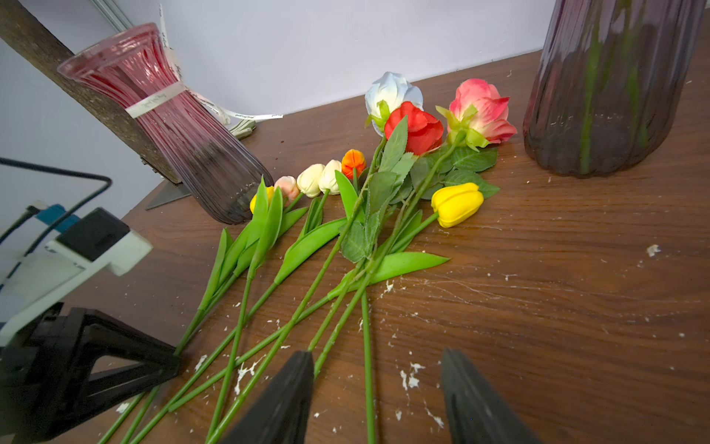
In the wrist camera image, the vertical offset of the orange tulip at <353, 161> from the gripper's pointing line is 10 millimeters up.
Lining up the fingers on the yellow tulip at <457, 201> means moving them 80 millimeters right and 5 millimeters up.
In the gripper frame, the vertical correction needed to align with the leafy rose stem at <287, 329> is 96 millimeters down.
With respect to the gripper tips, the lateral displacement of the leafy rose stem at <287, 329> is 73 millimeters left.
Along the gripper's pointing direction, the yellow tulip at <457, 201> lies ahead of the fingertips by 145 millimeters.
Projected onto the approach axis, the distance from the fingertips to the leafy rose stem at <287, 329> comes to 101 millimeters.
